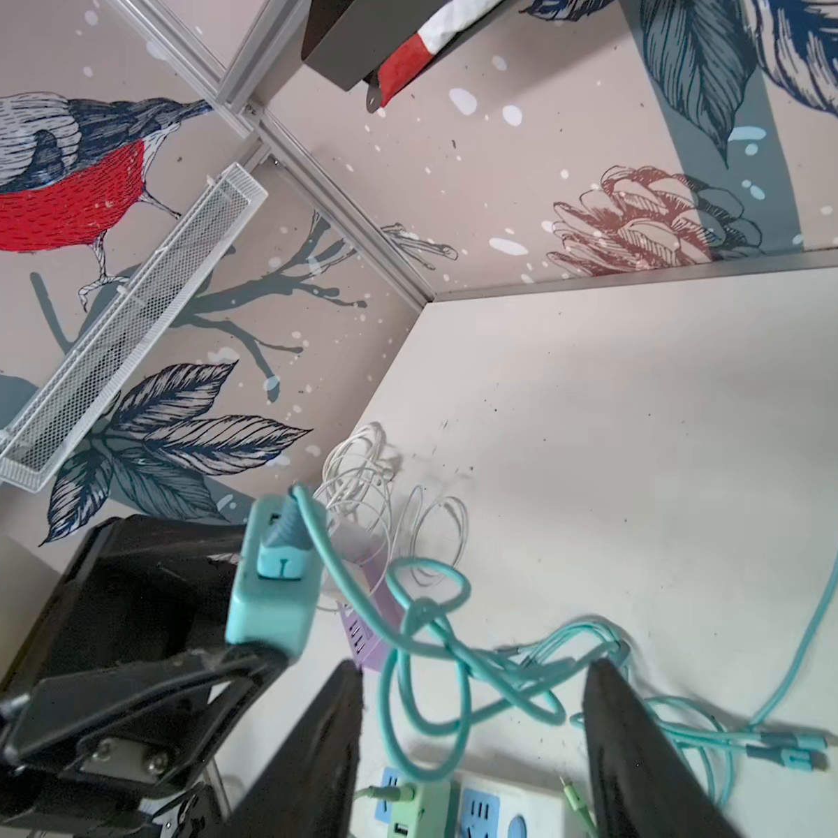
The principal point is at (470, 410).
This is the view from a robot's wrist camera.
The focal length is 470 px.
xyz of the teal plug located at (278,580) relative to the camera, in inches, axes x forward, y right, z up.
=> [5.8, -2.4, -2.0]
What are the components, in inches, of the vector that starts at the fingertips and ends at the power strip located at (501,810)? Use camera axes x forward, y right, z up.
=> [9.2, 0.8, -8.3]
